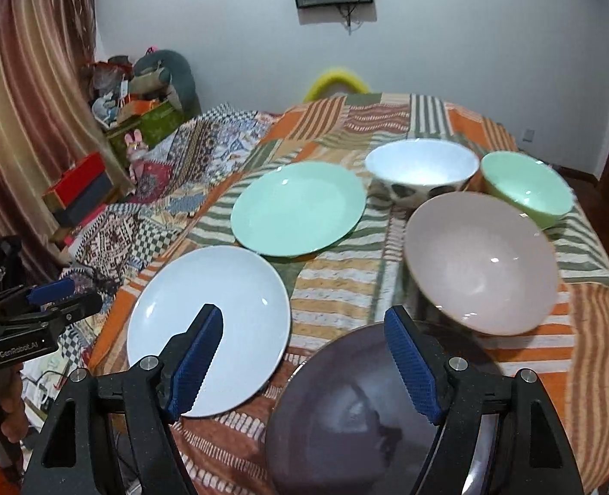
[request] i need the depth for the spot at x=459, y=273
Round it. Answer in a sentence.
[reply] The camera is 23cm from the spot at x=459, y=273.
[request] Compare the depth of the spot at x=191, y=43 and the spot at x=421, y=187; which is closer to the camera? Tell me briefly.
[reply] Looks like the spot at x=421, y=187.
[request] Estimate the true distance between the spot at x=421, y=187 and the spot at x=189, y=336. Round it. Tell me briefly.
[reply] approx 25cm
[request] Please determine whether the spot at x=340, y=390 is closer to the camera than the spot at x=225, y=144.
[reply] yes
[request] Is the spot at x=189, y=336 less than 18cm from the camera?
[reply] yes
